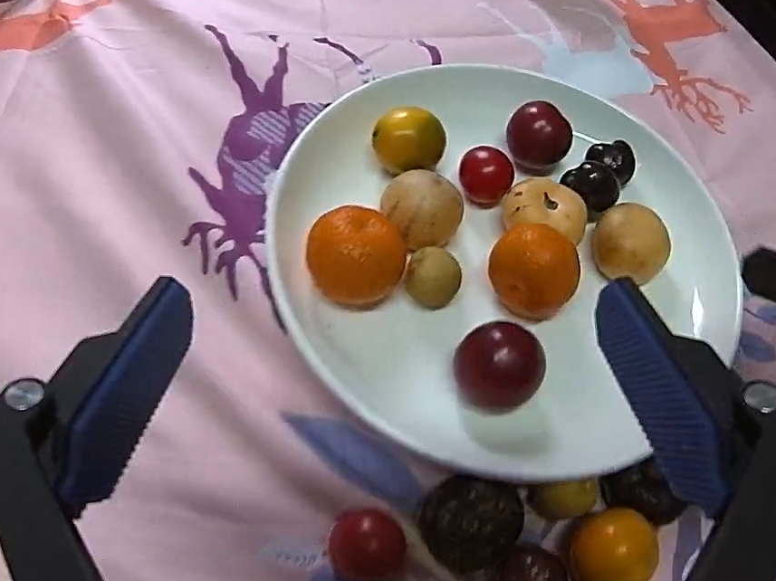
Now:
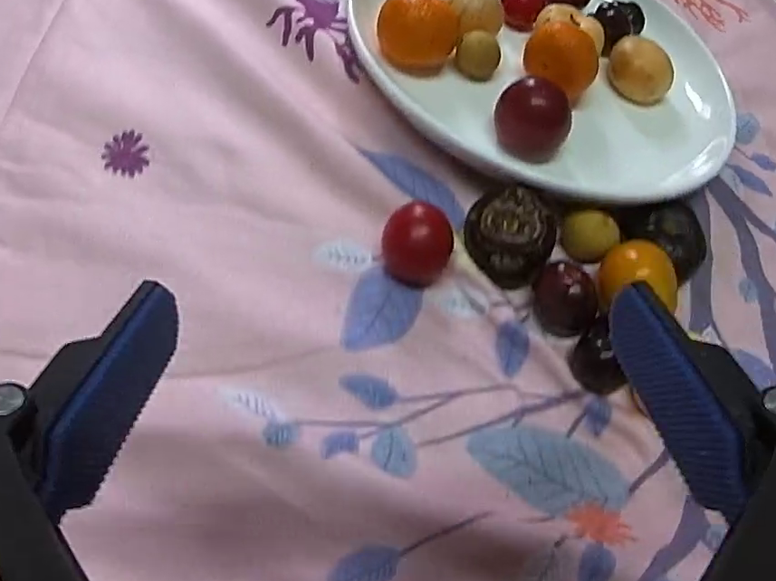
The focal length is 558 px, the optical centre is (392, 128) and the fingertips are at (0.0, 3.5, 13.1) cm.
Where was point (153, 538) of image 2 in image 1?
out of view
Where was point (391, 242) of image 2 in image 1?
[339, 553]
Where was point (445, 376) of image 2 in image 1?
out of view
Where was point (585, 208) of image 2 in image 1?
[560, 484]
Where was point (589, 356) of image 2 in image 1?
out of view
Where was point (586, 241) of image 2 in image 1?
[560, 503]
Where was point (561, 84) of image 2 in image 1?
[534, 317]
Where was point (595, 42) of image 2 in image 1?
[575, 238]
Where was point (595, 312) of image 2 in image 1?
out of view
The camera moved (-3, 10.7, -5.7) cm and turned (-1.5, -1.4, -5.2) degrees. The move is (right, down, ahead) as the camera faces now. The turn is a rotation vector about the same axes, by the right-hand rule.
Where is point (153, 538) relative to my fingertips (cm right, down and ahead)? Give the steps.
Same point in image 1: out of view, so can't triangulate
Depth: about 13.4 cm
Right of the camera: about -7.9 cm
Down from the camera: about 13.6 cm
From the fingertips = (right, down, depth) - fingertips = (-7.9, 13.6, 13.4) - (0.0, 3.5, 13.1) = (-7.9, 10.1, 0.3) cm
Is that point where the fingertips would close? no
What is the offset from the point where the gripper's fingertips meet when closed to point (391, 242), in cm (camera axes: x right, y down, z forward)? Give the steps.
Same point in image 1: (339, 553)
Lens distortion: too large to triangulate
Depth: about 22.0 cm
Right of the camera = (x - centre x) * depth / focal length = (391 - 392) * 22.0 / 558 = 0.0 cm
Down from the camera = (y - centre y) * depth / focal length = (242 - 128) * 22.0 / 558 = 4.5 cm
From the fingertips = (right, down, depth) - fingertips = (0.0, 4.5, 22.0) - (0.0, 3.5, 13.1) = (0.0, 1.0, 8.9) cm
Is that point where the fingertips would close? no
